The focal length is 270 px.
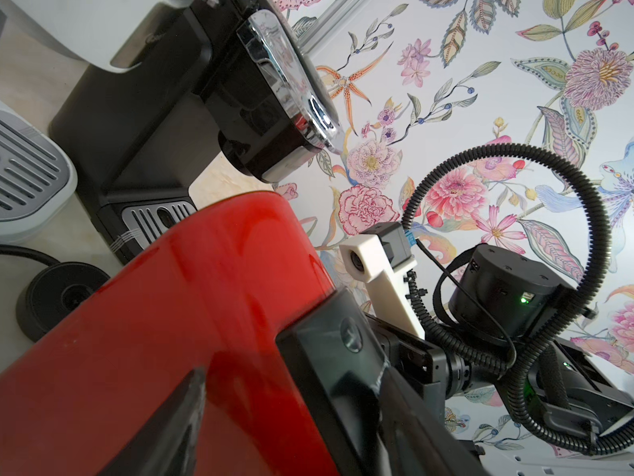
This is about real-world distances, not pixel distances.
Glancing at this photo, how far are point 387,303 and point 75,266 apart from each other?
25.0cm

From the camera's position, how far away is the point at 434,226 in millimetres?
639

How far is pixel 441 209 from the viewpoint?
633 mm

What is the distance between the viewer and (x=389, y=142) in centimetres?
65.5

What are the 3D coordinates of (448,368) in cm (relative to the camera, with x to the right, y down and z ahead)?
(10.0, 9.3, 21.8)

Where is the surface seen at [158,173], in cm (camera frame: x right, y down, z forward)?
(-16.8, -6.4, 26.9)

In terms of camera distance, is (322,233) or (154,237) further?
(322,233)

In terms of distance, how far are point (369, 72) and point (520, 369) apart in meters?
0.636

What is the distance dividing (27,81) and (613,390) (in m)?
0.599

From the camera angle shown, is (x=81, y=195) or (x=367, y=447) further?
(x=81, y=195)

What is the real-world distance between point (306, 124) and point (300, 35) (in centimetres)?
60.6

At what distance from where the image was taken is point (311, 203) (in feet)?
2.395

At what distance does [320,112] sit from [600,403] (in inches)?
11.80

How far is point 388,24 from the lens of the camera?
2.080 feet

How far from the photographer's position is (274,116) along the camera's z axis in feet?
0.712

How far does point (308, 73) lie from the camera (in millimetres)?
215

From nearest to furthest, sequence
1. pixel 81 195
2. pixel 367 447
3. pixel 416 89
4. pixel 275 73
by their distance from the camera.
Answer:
pixel 367 447 → pixel 275 73 → pixel 81 195 → pixel 416 89

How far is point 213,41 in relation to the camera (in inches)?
8.12

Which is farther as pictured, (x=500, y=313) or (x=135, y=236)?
(x=135, y=236)

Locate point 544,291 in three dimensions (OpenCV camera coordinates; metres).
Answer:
(0.160, 0.035, 0.207)

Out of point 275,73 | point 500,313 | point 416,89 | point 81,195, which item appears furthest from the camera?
point 416,89

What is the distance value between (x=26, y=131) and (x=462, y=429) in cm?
88.3

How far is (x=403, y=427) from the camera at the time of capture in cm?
7.9
